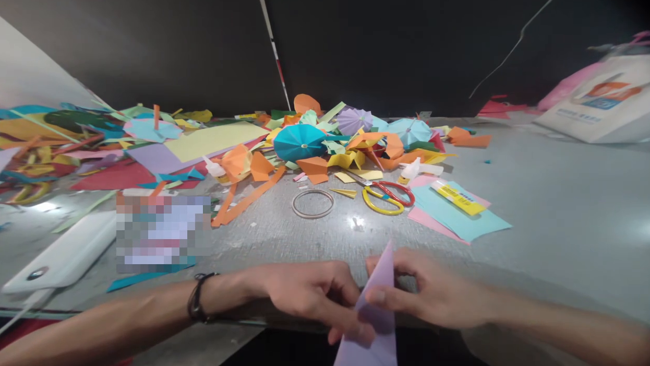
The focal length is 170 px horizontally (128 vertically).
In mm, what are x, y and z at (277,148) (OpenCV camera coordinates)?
(-115, -111, 411)

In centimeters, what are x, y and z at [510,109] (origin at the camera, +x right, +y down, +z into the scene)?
(89.9, -47.5, 77.1)

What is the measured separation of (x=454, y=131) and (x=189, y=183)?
78.9cm

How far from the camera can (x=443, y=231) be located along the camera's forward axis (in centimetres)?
29.7

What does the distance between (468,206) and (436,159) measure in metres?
0.21

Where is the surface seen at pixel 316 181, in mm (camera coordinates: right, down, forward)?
(-21, -5, 407)

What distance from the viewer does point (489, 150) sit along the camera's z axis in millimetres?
495

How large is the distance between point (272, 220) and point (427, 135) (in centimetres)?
52.1

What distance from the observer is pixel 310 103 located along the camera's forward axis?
64.2 centimetres

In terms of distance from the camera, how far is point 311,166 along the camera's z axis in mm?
412

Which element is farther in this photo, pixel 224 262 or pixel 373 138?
pixel 373 138

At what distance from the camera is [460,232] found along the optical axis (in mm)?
292

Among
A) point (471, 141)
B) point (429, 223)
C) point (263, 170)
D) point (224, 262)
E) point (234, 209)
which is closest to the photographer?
point (224, 262)

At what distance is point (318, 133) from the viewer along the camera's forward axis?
0.42 metres

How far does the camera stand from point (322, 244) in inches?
11.28

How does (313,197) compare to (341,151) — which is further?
(341,151)

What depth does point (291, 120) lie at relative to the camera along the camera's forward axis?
53.1cm

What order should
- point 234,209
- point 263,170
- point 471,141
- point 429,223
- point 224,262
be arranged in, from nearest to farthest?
point 224,262, point 429,223, point 234,209, point 263,170, point 471,141

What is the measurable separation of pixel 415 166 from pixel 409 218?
13.5cm

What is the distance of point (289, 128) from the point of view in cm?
40.3

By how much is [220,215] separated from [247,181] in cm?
11.8

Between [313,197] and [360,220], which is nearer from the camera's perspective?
[360,220]

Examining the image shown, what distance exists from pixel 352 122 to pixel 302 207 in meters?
0.36
